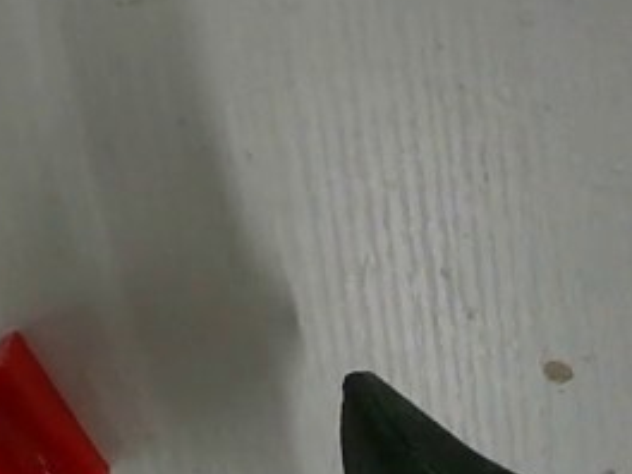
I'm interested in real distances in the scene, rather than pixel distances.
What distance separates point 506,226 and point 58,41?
8.5cm

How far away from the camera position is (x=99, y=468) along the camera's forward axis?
0.544 feet

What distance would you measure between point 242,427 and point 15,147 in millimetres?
65

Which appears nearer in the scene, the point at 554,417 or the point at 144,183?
the point at 144,183

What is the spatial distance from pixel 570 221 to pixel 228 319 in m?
0.064

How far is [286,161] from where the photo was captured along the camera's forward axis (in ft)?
0.542

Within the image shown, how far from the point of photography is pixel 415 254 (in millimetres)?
173

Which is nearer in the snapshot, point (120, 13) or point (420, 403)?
point (120, 13)

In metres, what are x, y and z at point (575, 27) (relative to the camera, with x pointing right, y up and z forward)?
(0.044, 0.036, 0.170)

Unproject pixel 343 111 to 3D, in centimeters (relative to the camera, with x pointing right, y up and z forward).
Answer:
(0.4, 2.1, 16.5)

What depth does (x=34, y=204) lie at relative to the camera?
15.8 cm

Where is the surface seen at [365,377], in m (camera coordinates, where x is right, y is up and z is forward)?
(0.007, -0.022, 0.149)

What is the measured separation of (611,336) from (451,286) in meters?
0.033

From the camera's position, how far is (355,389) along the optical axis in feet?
0.446

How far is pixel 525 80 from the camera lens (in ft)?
0.559

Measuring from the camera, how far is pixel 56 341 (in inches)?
6.44

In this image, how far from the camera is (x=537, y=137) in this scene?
0.173 meters

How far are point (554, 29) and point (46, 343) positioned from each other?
10.4 centimetres

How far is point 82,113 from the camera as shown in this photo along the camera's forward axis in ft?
0.516
